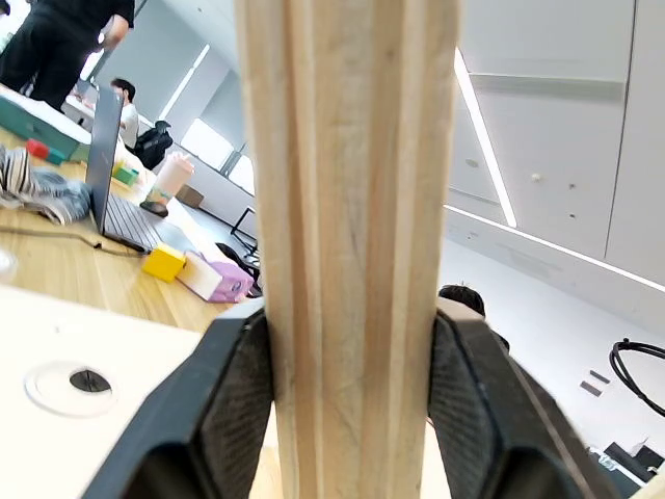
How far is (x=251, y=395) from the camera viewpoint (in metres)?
0.072

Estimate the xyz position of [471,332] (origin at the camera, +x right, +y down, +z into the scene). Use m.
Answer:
(0.027, 0.012, 0.067)

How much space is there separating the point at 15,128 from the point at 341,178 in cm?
110.5

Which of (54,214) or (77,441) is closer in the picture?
(77,441)

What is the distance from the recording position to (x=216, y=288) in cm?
60.2

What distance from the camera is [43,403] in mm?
223

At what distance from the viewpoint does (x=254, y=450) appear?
7.4 cm

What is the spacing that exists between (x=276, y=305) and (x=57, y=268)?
49.1 cm

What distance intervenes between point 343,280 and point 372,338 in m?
0.016

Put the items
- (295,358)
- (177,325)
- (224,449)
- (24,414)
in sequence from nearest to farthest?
(224,449) → (295,358) → (24,414) → (177,325)

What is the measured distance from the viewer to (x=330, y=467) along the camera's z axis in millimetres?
90

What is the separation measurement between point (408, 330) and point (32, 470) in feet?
0.822

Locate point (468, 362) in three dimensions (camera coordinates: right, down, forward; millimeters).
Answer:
(24, 17, 61)

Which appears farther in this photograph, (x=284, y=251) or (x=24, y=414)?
(x=24, y=414)

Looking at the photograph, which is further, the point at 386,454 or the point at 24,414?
the point at 24,414

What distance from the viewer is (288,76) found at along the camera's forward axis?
0.205 feet

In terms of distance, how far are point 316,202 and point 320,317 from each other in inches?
1.06

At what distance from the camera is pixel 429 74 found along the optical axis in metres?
0.060

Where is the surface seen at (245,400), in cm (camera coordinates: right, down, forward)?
(-2.1, 2.7, 6.8)

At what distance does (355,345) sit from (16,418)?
0.264 meters

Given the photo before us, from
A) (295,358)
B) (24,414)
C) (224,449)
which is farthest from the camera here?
(24,414)

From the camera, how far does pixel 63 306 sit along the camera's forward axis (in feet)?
1.078

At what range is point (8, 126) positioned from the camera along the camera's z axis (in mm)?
745
